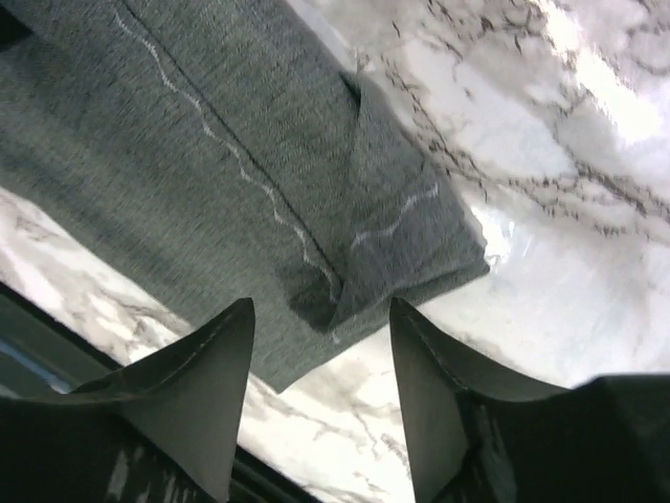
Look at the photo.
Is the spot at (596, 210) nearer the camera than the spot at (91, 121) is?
Yes.

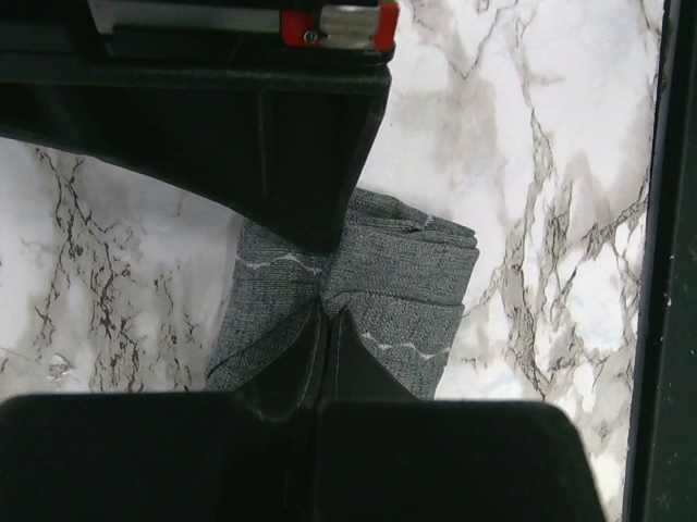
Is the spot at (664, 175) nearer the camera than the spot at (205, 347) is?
No.

